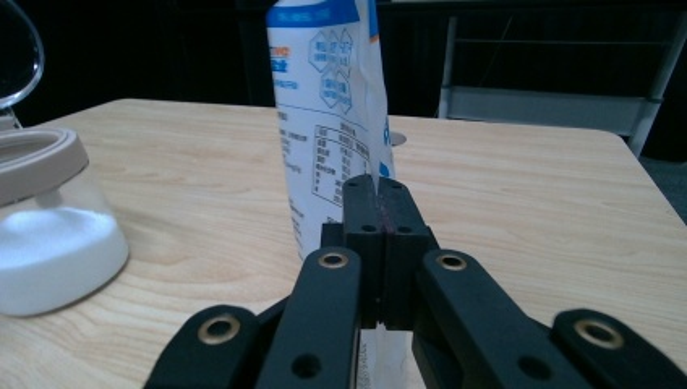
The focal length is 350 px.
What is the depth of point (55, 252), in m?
0.201
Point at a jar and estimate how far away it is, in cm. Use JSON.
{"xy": [64, 242], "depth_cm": 20.3}
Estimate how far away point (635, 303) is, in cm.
19.2
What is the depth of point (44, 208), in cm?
19.1
